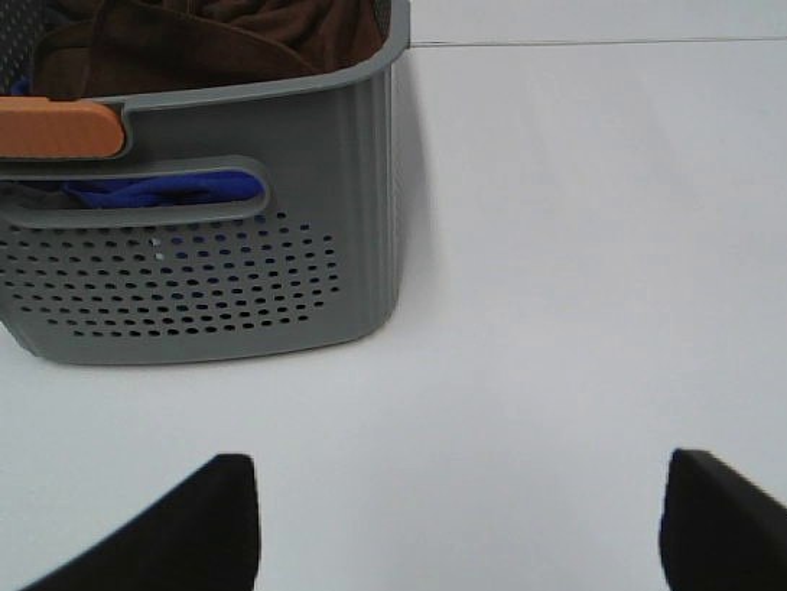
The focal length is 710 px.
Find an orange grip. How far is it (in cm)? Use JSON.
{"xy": [39, 129], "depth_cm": 28.7}
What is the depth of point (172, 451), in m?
0.402
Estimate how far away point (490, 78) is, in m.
0.658
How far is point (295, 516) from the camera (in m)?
0.378
